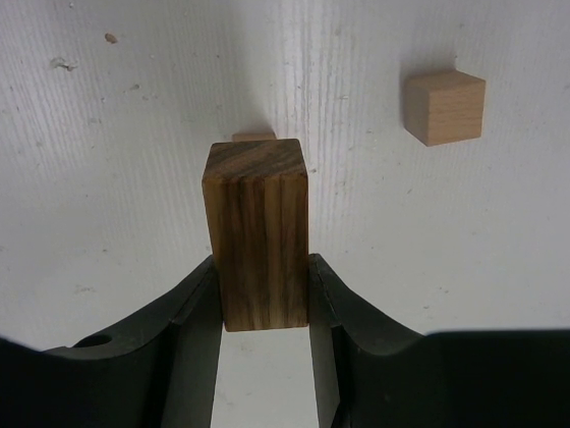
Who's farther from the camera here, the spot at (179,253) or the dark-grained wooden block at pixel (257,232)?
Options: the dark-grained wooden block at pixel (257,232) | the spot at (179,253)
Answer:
the spot at (179,253)
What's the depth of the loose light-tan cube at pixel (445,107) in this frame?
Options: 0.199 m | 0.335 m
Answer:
0.199 m
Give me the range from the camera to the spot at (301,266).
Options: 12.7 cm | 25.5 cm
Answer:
12.7 cm
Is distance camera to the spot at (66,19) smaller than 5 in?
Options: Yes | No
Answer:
No
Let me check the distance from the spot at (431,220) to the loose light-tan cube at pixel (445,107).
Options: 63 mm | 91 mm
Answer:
91 mm
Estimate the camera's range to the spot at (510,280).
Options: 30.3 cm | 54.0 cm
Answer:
30.3 cm
